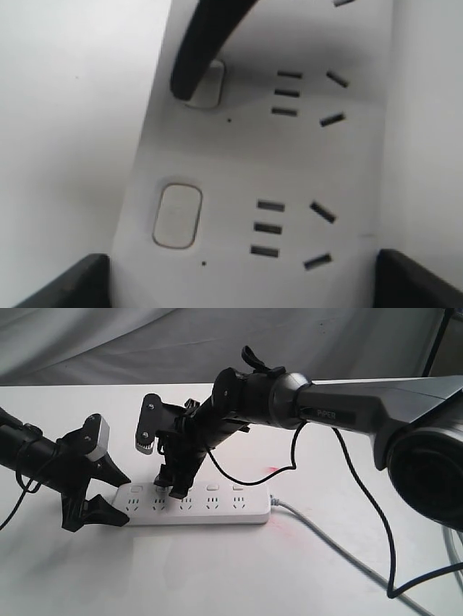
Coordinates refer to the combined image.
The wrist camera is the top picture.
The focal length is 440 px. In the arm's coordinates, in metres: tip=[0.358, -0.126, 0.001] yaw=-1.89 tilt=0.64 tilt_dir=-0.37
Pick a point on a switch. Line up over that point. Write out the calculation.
Switch: at (210, 89)
Spot straight below the gripper: (239, 303)
Error right in the picture: about -0.010 m
Error up in the picture: about 0.061 m
Picture right, in the arm's axes = (cos(yaw), sin(yaw)) = (cos(-1.89), sin(-1.89)) = (-0.314, -0.949)
Picture up, in the arm's axes = (-sin(yaw), cos(yaw)) = (0.949, -0.314)
Move = error right * picture right + error up * picture up = -0.010 * (-0.314, -0.949) + 0.061 * (0.949, -0.314) = (0.061, -0.010) m
Target = tip + move = (0.358, -0.126) + (0.061, -0.010) = (0.419, -0.136) m
Distance to move = sqrt(0.061^2 + (-0.010)^2) = 0.062 m
Lined up before moving (within 0.02 m)? 0.062 >= 0.02, so no
